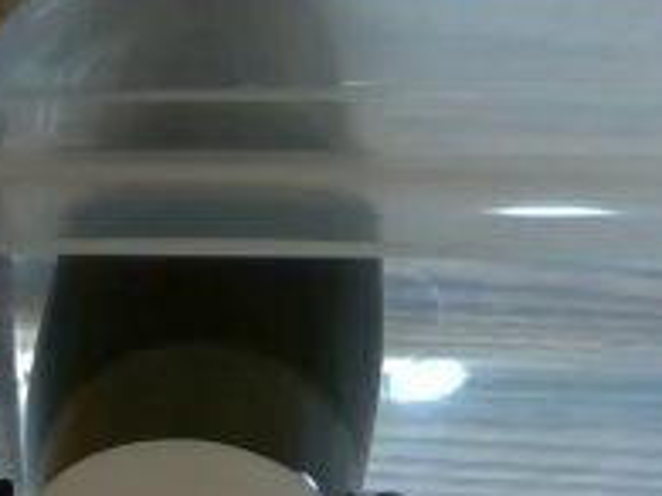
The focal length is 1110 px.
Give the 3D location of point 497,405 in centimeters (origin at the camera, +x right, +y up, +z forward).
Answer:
(2.8, -2.7, 20.4)

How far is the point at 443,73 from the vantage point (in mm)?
173

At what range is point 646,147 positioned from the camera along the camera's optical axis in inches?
7.11

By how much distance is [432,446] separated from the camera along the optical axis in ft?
0.679

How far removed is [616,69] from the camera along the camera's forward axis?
0.175 m

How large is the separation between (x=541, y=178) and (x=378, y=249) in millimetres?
28

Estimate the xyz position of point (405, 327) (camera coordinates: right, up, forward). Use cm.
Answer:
(1.2, -1.3, 19.5)

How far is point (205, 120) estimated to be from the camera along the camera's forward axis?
0.556ft

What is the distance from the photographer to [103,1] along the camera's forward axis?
0.538ft

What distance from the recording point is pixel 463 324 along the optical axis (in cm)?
19.6

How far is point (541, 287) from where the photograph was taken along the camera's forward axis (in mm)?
194

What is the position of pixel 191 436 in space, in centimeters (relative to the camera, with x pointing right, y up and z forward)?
(-1.0, -1.3, 8.0)

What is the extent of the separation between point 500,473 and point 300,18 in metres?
0.094

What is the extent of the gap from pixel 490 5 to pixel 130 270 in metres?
0.092

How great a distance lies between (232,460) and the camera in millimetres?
78

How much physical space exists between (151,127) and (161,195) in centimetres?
1.1
